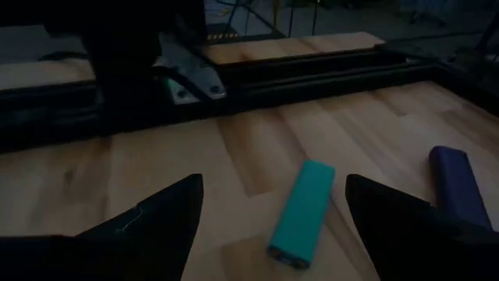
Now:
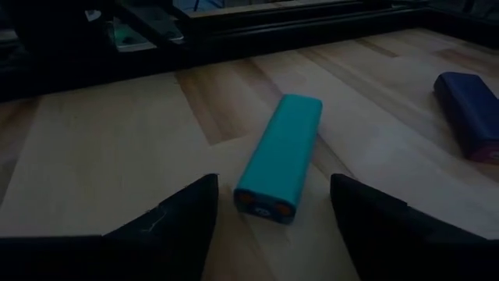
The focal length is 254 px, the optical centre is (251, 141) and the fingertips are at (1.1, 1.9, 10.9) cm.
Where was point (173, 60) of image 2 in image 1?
[216, 109]
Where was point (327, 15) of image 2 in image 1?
[347, 66]
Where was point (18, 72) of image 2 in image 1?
[99, 123]
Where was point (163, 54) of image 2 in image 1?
[208, 105]
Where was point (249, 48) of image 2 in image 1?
[278, 99]
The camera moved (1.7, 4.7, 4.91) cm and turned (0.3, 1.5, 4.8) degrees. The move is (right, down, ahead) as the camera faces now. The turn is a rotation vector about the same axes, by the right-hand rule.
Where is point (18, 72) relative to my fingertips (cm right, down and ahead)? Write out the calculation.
Match in image 1: (99, 123)
Lens distortion: small
Corrected for the turn = (99, 123) rotated by (-0.3, -1.5, -4.8) degrees = (89, 137)
Disparity in x = 89 - 18 = 71 px
Pixels from centre = 89 - 251 = -162 px
Depth = (focal length * move right - pixels from centre * move ahead) / disparity = (254 * 1.7 - (-162) * 4.91) / 71 = (431.8 - (-795.42)) / 71 = 1227.22 / 71 = 17.3 cm
Right of the camera: about -16.1 cm
Down from the camera: about -4.7 cm
Offset = (right, down, depth) - fingertips = (-16.1, -4.7, 17.3) - (1.1, 1.9, 10.9) = (-17.2, -6.6, 6.4) cm
Would the fingertips close on that exact spot? no
